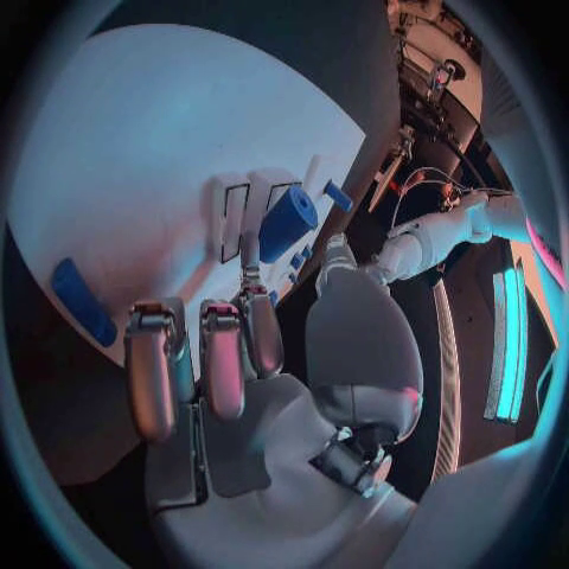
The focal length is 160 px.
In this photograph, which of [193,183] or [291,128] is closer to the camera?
[193,183]

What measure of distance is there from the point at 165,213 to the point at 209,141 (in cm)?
4.1

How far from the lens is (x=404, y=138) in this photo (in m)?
0.773

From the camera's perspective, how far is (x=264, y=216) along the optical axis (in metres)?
0.125

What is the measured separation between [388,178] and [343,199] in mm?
1524

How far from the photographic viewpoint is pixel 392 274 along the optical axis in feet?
1.060

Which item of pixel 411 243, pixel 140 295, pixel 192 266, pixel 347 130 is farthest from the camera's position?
pixel 411 243

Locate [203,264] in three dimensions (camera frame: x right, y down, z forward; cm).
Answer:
(-6.6, -1.3, 12.7)

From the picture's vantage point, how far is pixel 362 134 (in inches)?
8.10

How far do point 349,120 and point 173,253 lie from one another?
228mm

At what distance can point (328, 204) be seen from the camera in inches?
11.12

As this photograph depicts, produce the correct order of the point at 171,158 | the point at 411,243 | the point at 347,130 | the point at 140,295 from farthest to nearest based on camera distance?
the point at 411,243
the point at 347,130
the point at 140,295
the point at 171,158

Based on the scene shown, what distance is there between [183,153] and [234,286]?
143 mm

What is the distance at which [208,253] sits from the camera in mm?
123

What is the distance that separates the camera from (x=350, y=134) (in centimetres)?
17.9

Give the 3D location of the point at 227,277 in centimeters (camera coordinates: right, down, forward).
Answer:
(-5.9, -0.5, 17.0)

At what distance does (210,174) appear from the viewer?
0.084 m

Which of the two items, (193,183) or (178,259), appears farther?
(178,259)

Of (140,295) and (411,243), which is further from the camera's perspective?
(411,243)

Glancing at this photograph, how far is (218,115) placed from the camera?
0.207ft

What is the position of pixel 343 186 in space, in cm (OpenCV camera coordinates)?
(13.2, -16.3, 29.7)

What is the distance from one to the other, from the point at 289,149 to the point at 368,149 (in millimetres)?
284

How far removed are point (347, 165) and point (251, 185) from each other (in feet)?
0.754
